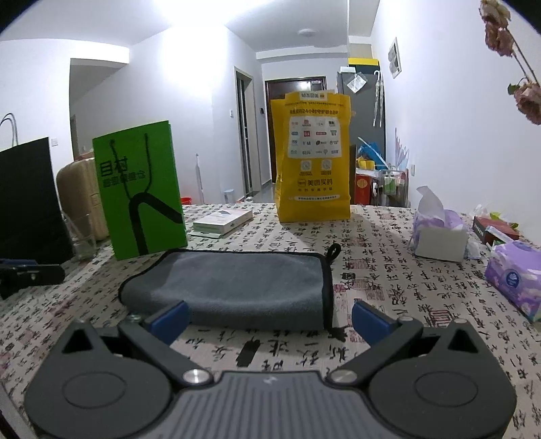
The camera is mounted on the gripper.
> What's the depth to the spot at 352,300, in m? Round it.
Along the camera's viewing axis, the spot at 352,300 is 0.32 metres out.
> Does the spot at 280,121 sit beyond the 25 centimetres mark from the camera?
yes
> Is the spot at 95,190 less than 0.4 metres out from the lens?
no
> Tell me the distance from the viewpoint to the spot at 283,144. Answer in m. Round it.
From the viewpoint of this photo, the spot at 283,144 is 0.55 metres away.
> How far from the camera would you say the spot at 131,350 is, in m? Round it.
Seen from the camera, the spot at 131,350 lies at a depth of 0.07 metres.
